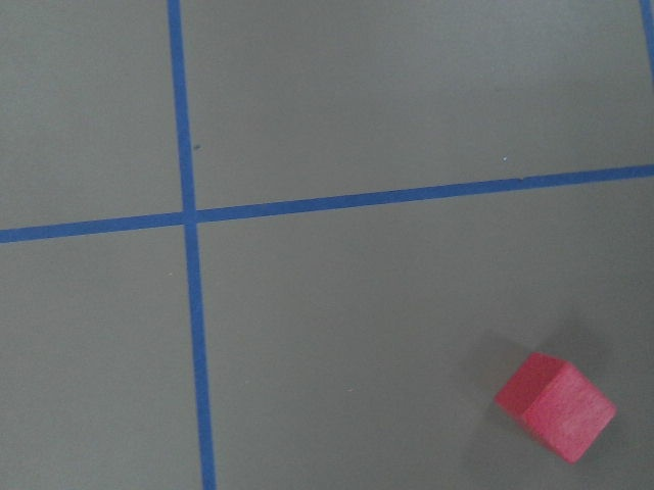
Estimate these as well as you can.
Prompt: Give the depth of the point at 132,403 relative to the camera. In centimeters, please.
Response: 35.9 centimeters

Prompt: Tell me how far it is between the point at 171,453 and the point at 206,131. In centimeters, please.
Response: 25.0 centimeters

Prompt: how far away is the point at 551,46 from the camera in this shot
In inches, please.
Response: 15.7 inches

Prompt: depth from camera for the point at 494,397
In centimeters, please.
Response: 37.6 centimeters

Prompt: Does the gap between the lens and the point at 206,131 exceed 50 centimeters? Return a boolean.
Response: false

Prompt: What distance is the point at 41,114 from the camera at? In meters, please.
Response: 0.371 meters

